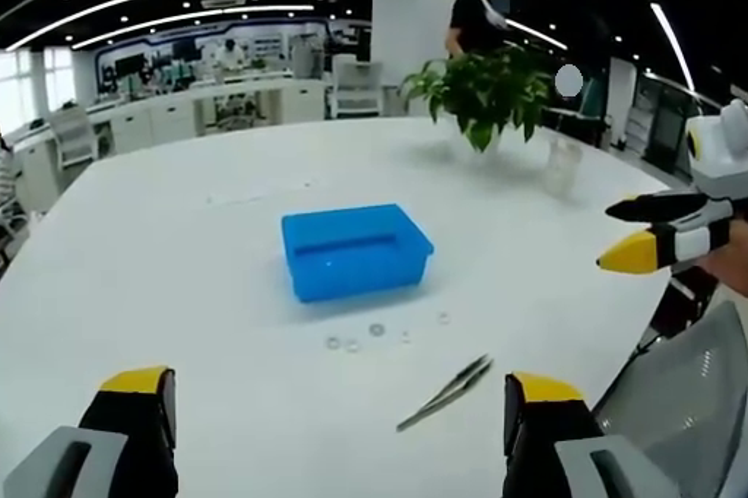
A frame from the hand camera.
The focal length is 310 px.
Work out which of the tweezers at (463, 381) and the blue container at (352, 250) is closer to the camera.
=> tweezers
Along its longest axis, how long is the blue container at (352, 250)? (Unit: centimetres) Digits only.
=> 18.7
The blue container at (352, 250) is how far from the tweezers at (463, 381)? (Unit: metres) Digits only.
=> 0.233
